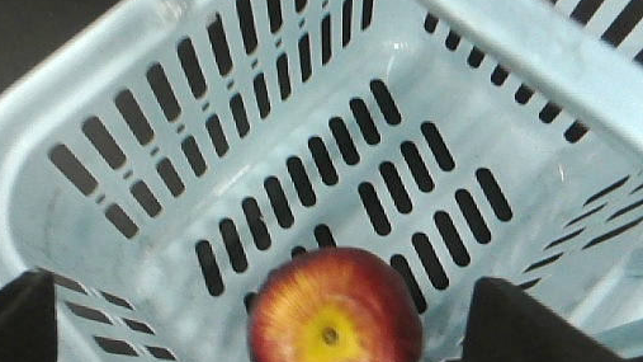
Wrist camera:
To place the handle at (570, 66) at the apple at (334, 323), the robot would have to move it horizontally to the left in the image.
Camera depth of the apple at (334, 323) relative to the handle at (570, 66): farther.
In image terms, the vertical direction the handle at (570, 66) must move to reach the apple at (334, 323) is down.
